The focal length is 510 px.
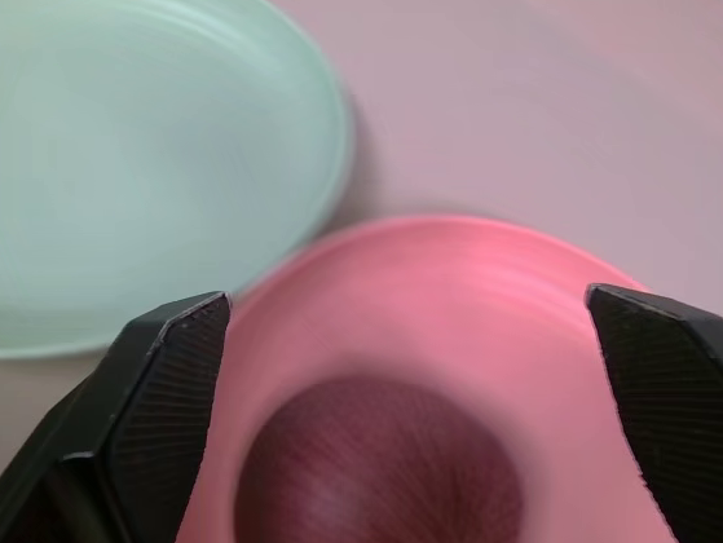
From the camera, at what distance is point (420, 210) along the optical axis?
0.219 m

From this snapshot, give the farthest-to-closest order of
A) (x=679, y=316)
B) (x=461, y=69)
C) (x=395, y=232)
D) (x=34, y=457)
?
(x=461, y=69) > (x=395, y=232) > (x=679, y=316) > (x=34, y=457)

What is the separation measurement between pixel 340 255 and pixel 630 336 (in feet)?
0.342

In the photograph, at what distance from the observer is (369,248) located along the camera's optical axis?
181 millimetres

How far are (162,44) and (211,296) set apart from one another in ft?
0.648

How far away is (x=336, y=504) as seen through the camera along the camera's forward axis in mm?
130

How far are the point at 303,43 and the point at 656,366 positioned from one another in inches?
8.57

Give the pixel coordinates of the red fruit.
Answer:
[379,484]

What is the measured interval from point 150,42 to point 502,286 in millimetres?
198

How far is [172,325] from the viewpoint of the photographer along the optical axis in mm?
75

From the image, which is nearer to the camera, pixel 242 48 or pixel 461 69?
pixel 242 48

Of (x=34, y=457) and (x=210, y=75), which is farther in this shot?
(x=210, y=75)

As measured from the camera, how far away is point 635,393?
0.280 feet

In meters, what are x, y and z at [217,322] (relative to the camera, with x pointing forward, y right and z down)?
(0.093, -0.026, 0.009)

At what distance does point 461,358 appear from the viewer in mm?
183

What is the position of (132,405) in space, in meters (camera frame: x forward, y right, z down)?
(0.062, -0.028, 0.016)

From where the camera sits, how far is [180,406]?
74mm

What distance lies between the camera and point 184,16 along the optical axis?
0.808ft
